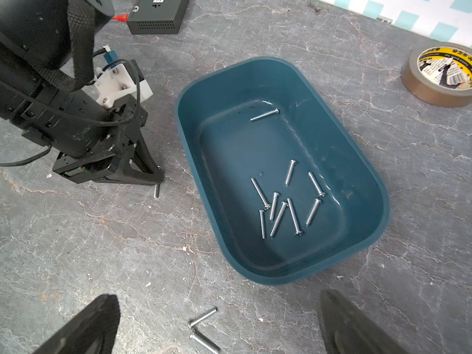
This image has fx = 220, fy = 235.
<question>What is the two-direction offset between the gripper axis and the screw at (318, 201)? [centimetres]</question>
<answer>right by 12.1 centimetres, down by 5.0 centimetres</answer>
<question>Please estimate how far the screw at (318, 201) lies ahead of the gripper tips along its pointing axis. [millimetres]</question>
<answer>172 millimetres</answer>
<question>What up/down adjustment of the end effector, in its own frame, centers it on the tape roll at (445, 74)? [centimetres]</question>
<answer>up by 7.8 centimetres</answer>
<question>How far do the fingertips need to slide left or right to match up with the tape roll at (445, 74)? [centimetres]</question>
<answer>right by 32.4 centimetres</answer>
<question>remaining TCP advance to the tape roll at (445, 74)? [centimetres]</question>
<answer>28.9 centimetres</answer>
